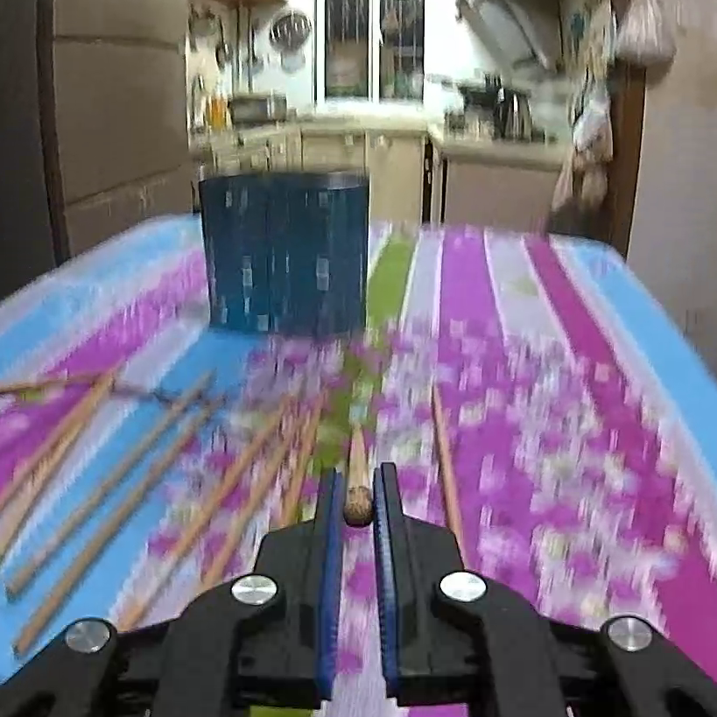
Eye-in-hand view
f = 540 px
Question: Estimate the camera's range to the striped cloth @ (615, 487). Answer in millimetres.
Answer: Roughly 293 millimetres from the viewpoint.

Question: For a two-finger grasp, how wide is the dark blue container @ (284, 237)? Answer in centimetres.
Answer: About 14.0 centimetres.

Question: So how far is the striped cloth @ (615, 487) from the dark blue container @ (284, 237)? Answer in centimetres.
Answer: I get 30.7 centimetres.

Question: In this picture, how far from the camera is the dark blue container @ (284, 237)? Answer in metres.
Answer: Close to 0.424 metres.

